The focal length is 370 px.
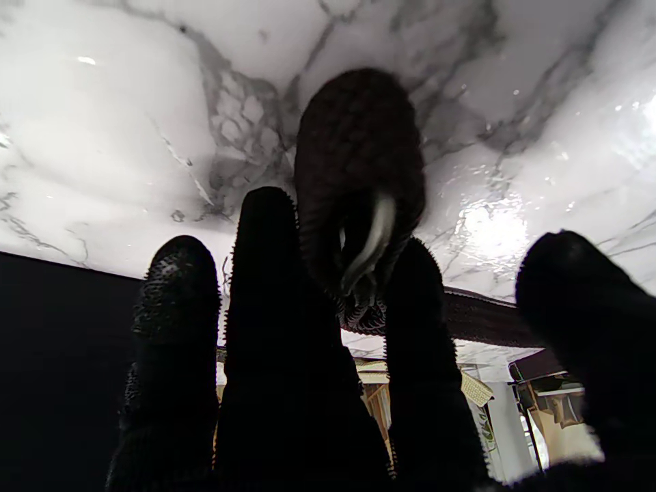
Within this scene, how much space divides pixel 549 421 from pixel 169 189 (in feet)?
8.670

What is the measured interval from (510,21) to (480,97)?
0.021m

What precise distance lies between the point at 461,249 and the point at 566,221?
47mm

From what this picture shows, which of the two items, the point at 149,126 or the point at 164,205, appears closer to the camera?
the point at 149,126

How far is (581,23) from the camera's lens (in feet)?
0.264

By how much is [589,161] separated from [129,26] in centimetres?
14.0

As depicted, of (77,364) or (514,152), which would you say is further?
(77,364)

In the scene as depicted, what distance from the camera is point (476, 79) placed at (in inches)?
3.64

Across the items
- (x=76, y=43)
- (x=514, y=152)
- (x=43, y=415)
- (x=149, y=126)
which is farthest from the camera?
(x=43, y=415)

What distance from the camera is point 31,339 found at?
148 millimetres

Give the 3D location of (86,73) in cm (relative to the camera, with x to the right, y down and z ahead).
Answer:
(-5.3, -3.8, 8.3)

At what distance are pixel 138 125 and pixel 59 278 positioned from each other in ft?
0.332

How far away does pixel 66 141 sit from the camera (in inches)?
3.95

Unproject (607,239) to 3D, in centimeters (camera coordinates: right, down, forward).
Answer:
(14.5, -0.3, 18.8)

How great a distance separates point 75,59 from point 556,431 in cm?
275.1

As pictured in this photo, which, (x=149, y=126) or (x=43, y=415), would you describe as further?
(x=43, y=415)

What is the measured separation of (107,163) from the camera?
0.110 m

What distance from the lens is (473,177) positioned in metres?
0.129

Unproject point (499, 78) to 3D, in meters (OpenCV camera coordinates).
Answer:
(0.043, -0.042, 0.092)

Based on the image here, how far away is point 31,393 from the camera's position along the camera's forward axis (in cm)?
14.2

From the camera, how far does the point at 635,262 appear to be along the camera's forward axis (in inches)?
8.71

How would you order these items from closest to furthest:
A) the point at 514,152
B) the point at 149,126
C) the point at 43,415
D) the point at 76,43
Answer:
the point at 76,43, the point at 149,126, the point at 514,152, the point at 43,415

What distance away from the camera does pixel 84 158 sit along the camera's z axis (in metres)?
0.107
